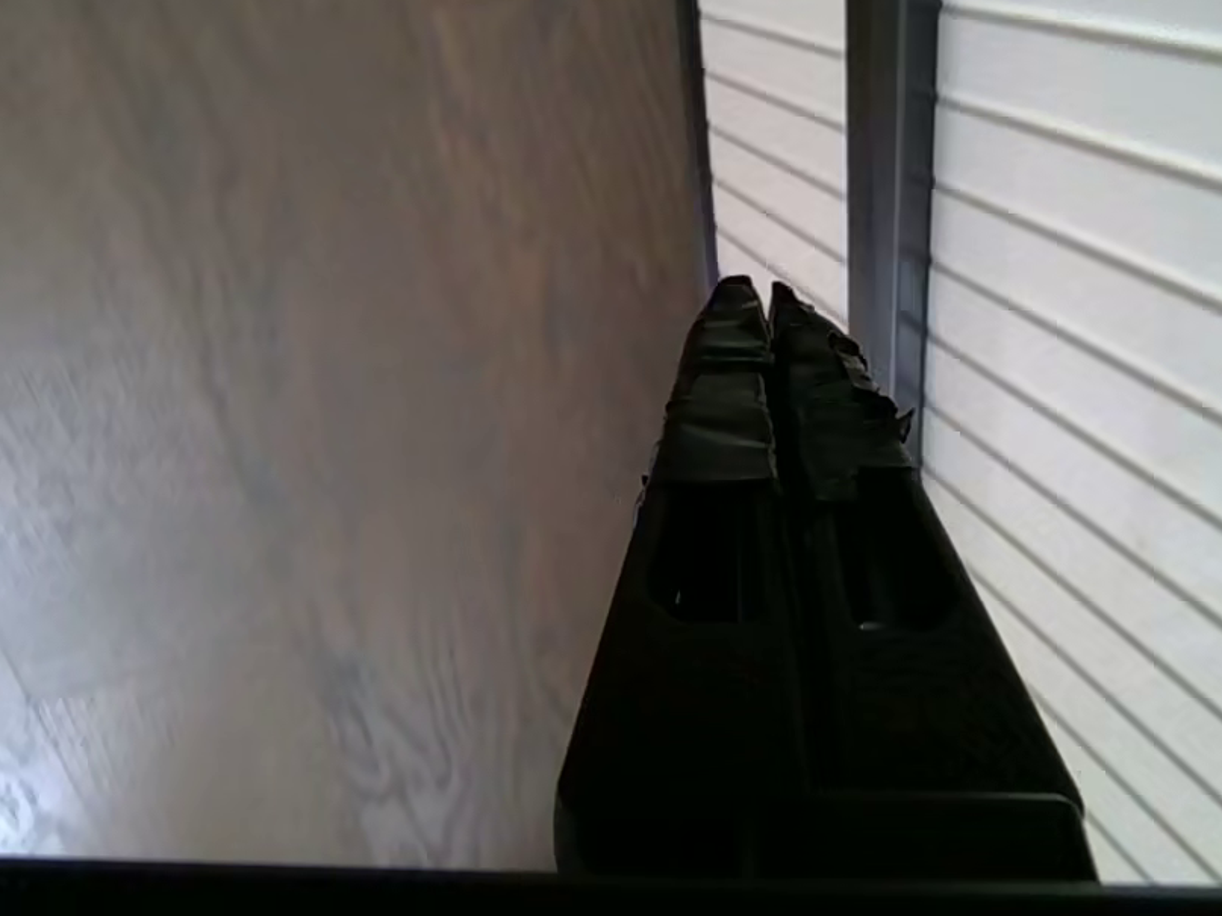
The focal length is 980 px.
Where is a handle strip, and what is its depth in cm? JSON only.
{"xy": [895, 52], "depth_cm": 22.7}
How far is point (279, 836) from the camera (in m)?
0.595
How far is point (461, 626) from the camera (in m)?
0.584
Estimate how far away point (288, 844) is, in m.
0.600
